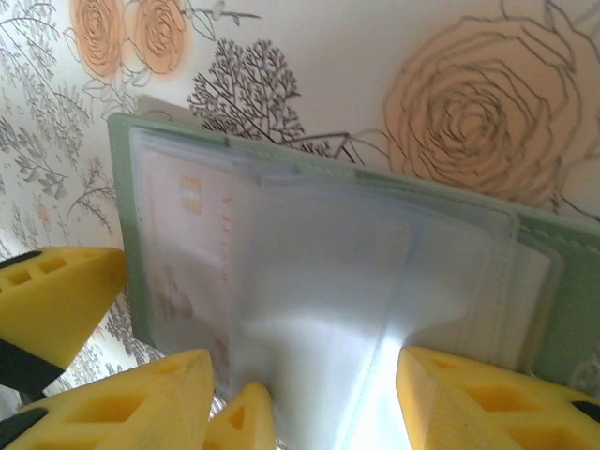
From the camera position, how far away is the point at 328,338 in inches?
4.04

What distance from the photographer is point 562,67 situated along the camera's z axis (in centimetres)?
6.3

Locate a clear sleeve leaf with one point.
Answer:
(376,309)

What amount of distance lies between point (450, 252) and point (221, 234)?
69 millimetres

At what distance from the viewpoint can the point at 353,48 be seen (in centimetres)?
8.4

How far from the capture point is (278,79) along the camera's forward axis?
9.9cm

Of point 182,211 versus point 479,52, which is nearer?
point 479,52

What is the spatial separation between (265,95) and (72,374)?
0.290 m

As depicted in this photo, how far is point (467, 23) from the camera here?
70mm

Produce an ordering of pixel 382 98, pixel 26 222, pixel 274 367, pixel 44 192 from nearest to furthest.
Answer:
1. pixel 382 98
2. pixel 274 367
3. pixel 44 192
4. pixel 26 222

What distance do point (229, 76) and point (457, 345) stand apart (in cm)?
9.5

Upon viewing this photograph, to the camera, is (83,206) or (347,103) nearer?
(347,103)

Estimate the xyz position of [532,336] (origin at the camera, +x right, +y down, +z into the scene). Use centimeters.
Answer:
(4.6, 2.3, 7.3)

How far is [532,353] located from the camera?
7.4 centimetres

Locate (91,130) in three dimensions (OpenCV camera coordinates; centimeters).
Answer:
(-9.7, -4.3, 16.7)

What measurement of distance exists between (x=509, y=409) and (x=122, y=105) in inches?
6.31

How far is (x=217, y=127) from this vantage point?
0.385ft

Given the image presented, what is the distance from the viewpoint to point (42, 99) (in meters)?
0.189
